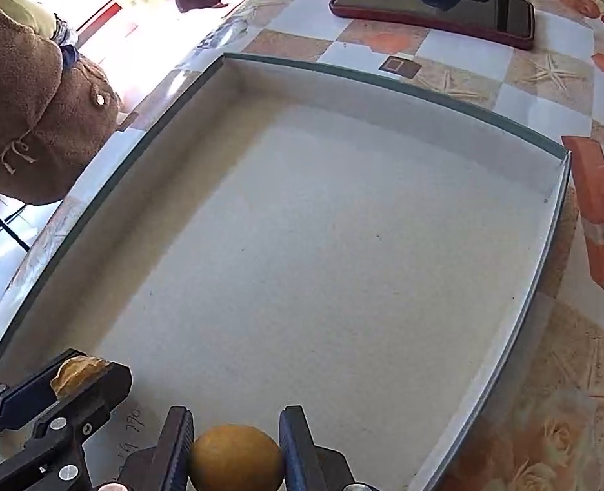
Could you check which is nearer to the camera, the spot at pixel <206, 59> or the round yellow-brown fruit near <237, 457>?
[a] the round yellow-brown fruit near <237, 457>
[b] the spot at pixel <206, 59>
[a]
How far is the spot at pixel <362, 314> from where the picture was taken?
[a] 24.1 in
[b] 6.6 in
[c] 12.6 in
[b]
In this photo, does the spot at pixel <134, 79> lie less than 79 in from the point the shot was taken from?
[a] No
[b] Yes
[b]
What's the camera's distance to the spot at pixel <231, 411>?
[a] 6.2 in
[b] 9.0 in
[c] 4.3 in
[a]
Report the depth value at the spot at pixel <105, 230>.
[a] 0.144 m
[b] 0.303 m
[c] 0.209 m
[c]
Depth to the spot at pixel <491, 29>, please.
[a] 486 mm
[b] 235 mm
[b]
